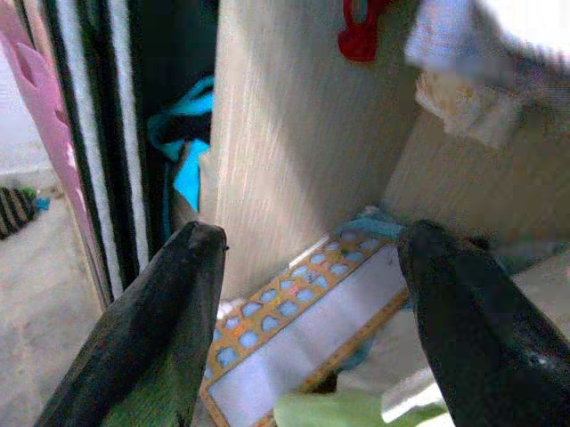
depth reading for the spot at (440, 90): 12.8 inches.
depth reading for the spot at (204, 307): 3.1 inches.
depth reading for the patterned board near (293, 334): 20.1 inches.
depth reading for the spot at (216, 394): 18.1 inches.
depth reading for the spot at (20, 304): 33.9 inches.
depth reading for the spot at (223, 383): 18.6 inches.
